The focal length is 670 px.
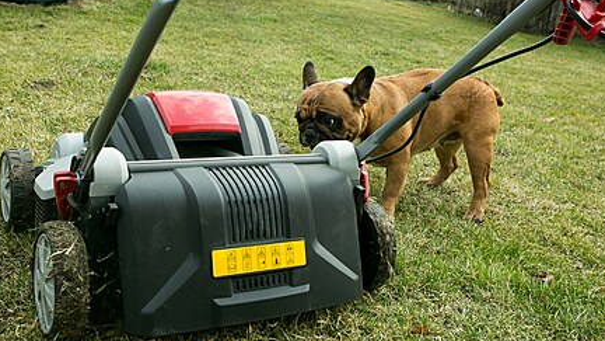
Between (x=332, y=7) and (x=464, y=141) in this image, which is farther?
(x=332, y=7)

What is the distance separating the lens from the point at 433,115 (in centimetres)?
344

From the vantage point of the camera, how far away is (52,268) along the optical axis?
180 centimetres

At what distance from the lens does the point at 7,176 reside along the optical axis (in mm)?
2585

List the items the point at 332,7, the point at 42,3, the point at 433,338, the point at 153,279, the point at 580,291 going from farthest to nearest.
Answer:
the point at 332,7
the point at 42,3
the point at 580,291
the point at 433,338
the point at 153,279

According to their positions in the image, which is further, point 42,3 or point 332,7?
point 332,7

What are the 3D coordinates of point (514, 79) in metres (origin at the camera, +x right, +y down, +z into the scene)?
(2.75, -1.18, 8.76)

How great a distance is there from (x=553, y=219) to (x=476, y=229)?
1.79ft

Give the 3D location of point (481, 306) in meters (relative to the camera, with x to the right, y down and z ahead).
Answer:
(0.66, 0.50, 2.53)

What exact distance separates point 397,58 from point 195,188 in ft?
25.7

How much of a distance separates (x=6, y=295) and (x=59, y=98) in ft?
8.82

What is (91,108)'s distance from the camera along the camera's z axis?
14.5 feet

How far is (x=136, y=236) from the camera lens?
1838 mm

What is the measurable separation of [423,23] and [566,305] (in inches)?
557

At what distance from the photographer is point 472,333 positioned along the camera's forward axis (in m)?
2.32

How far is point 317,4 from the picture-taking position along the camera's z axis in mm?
16498

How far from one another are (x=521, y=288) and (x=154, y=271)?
154cm

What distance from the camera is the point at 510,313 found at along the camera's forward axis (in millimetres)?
2499

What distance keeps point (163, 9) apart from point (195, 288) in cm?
84

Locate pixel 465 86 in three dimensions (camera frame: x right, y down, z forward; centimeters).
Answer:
(85, -44, 350)

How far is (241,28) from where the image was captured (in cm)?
1003

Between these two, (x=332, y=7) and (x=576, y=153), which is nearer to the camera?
(x=576, y=153)

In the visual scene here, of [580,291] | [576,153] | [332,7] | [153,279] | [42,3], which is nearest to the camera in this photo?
[153,279]
